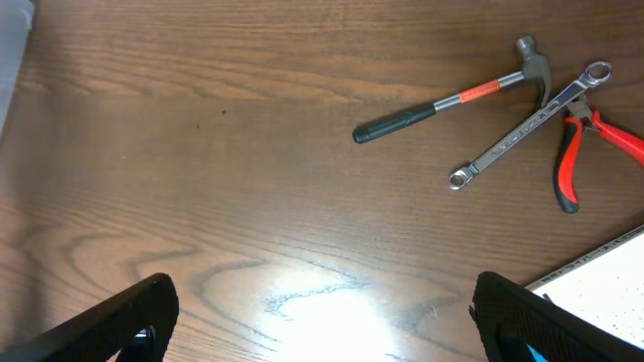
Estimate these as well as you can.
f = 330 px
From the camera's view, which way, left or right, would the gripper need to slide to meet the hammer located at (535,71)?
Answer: right
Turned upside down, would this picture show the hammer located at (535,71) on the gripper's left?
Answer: yes
